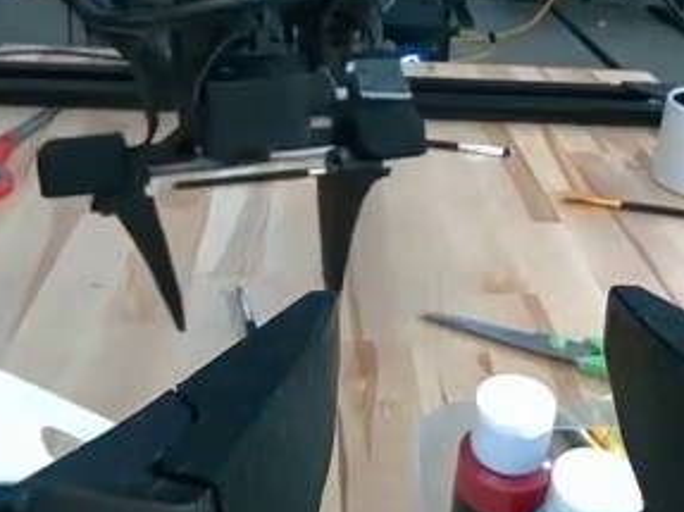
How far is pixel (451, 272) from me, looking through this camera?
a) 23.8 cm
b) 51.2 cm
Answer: b
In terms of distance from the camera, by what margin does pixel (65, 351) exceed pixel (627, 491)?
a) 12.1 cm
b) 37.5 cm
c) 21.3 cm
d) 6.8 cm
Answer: c
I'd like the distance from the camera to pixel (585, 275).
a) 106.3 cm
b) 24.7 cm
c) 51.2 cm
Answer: c
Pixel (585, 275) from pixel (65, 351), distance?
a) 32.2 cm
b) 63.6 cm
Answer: a
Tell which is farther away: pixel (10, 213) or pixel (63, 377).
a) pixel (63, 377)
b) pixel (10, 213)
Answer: b
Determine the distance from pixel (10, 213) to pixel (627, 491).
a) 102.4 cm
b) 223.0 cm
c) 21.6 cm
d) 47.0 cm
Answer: d
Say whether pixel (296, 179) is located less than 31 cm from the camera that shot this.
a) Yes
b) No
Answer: b
